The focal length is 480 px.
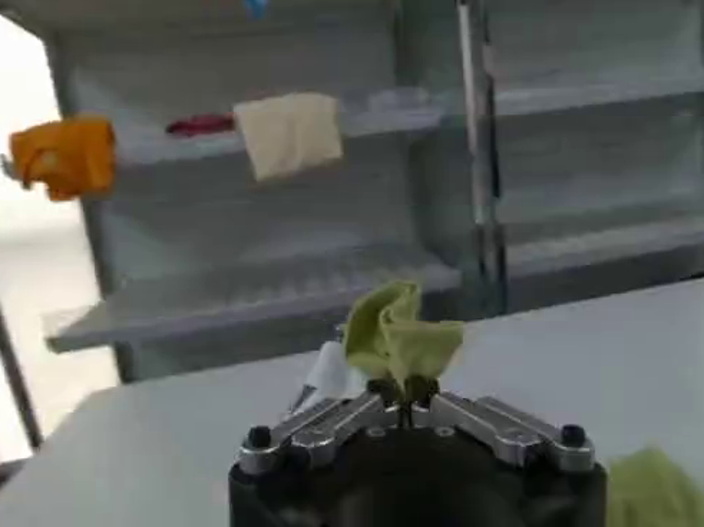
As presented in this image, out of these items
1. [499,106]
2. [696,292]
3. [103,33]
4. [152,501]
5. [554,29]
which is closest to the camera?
[152,501]

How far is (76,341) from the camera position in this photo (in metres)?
1.000

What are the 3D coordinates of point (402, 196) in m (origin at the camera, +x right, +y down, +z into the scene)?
(0.151, -0.198, 1.408)

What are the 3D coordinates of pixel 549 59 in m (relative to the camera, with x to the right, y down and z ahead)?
(0.595, -0.614, 1.397)

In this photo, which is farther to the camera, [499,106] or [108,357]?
[108,357]

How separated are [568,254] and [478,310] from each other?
0.921 ft

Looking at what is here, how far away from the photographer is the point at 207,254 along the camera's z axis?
1.372m

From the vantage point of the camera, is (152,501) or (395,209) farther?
(395,209)

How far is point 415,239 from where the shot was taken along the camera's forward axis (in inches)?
56.43

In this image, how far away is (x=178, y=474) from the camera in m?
0.380

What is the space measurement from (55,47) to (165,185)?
42.7 centimetres

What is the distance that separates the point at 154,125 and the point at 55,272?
0.576 meters

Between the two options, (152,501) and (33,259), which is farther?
(33,259)

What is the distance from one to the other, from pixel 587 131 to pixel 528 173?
22.4 centimetres

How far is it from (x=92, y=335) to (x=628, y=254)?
4.021ft

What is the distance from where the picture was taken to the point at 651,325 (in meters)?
0.510

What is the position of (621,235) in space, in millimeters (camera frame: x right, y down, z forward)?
(689, -71, 1174)

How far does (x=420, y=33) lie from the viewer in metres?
1.108

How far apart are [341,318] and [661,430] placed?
1.107m

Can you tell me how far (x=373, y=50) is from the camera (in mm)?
1355

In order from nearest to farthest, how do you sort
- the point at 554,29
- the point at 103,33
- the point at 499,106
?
the point at 499,106 → the point at 103,33 → the point at 554,29

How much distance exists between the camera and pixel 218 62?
51.61 inches

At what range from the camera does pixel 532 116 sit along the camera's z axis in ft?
4.572
